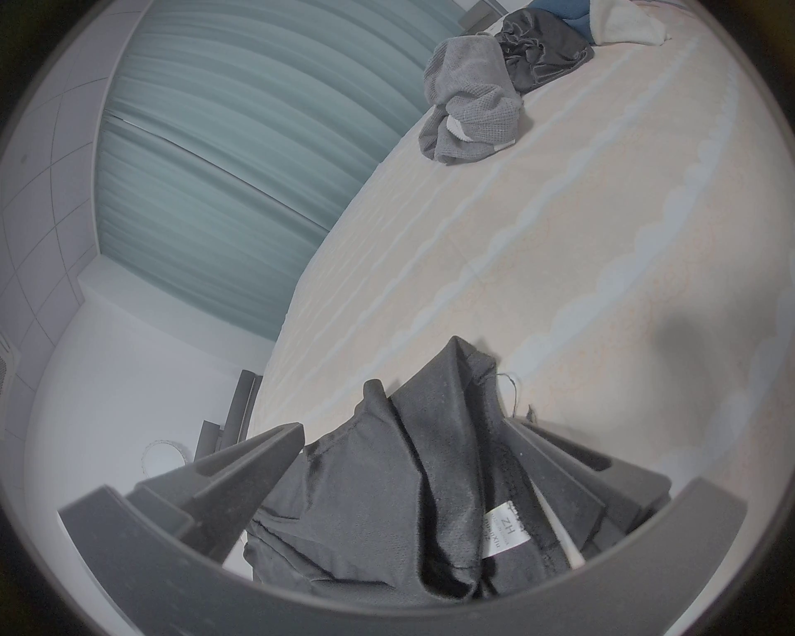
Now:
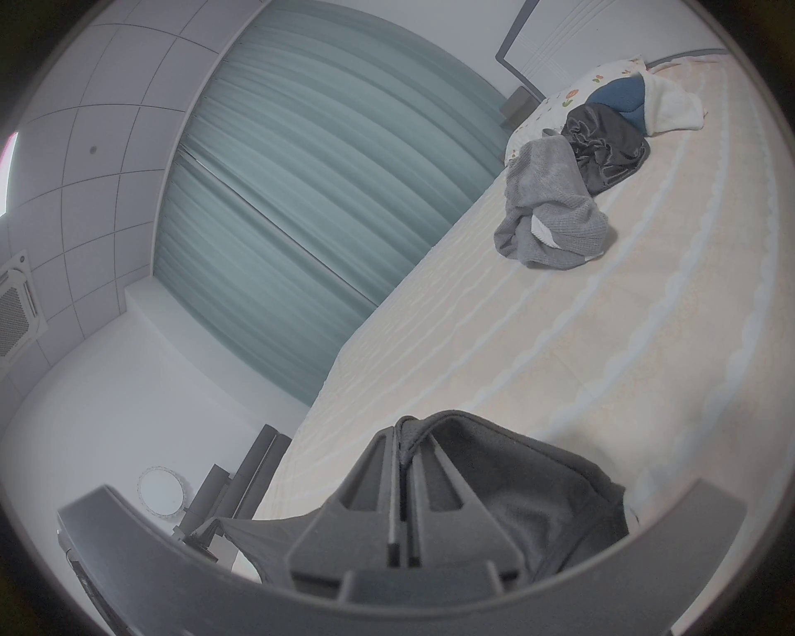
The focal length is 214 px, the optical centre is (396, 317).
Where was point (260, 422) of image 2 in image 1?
[237, 369]
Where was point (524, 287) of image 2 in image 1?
[438, 184]
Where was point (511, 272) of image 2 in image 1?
[432, 172]
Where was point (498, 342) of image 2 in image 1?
[408, 238]
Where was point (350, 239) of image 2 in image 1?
[293, 165]
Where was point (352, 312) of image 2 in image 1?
[306, 243]
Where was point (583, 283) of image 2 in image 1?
[488, 170]
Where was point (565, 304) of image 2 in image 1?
[467, 192]
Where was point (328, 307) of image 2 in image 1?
[281, 240]
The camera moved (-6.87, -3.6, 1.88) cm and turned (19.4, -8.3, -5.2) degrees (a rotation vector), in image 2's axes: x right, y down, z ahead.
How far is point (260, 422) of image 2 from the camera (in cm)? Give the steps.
In image 1: (237, 369)
Lens distortion: too large to triangulate
Estimated depth ≈ 187.1 cm
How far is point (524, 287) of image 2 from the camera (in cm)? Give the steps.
In image 1: (438, 184)
Lens distortion: too large to triangulate
Estimated depth ≈ 26.9 cm
